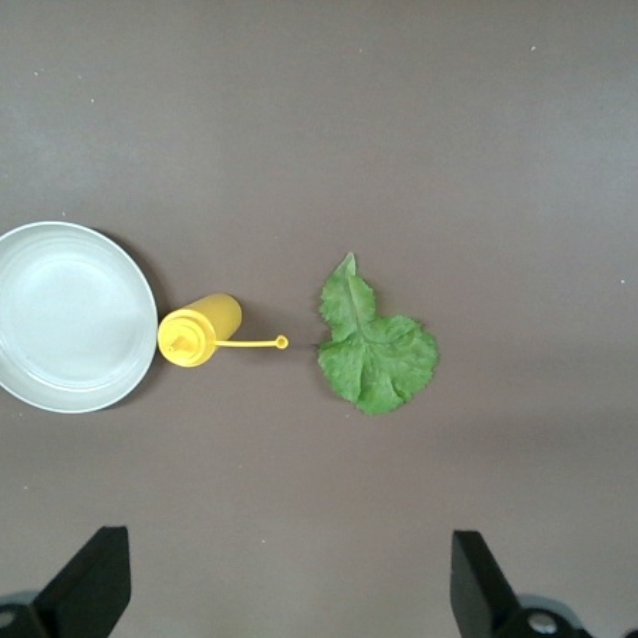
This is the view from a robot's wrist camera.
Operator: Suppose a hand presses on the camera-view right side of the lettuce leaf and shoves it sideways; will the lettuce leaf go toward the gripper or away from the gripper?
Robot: toward the gripper
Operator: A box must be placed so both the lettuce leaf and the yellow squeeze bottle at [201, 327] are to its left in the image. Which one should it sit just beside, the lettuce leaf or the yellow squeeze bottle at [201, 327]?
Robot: the lettuce leaf
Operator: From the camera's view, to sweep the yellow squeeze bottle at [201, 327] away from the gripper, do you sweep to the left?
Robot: yes
